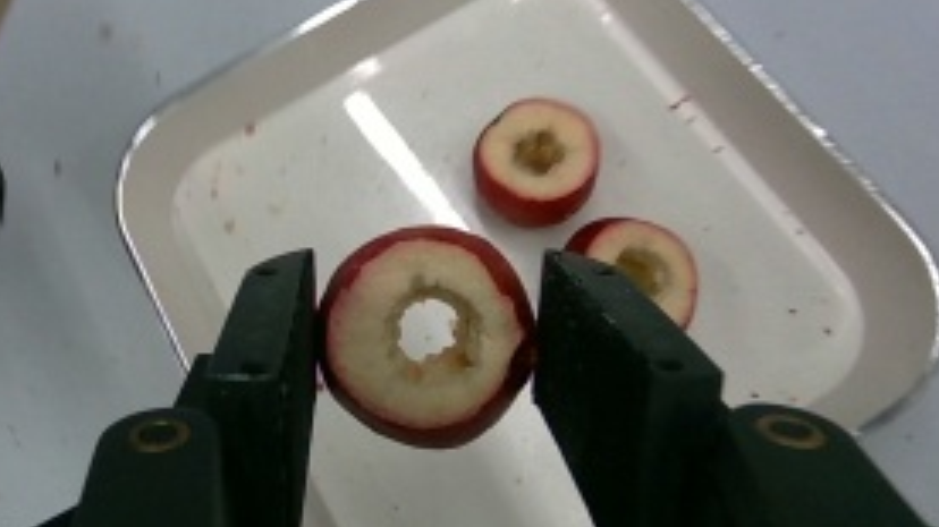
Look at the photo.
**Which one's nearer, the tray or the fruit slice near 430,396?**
Closer: the fruit slice

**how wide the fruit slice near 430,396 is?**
2.4 cm wide.

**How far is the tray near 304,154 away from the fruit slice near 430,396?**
Somewhere around 12.7 cm.

